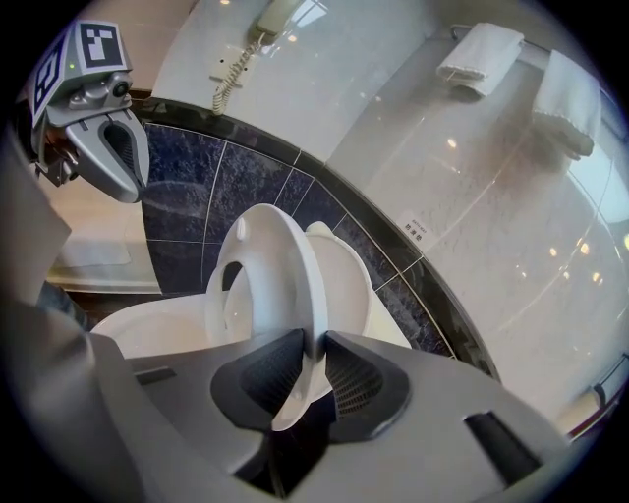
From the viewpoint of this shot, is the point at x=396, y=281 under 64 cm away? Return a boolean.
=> True
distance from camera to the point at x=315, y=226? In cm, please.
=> Approximately 43.6 cm.
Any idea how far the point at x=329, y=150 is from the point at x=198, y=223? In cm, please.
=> Approximately 55.2 cm.
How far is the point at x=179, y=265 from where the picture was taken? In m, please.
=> Approximately 0.538 m.
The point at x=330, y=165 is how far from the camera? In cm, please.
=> Approximately 49.0 cm.
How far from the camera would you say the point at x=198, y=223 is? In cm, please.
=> Approximately 45.5 cm.
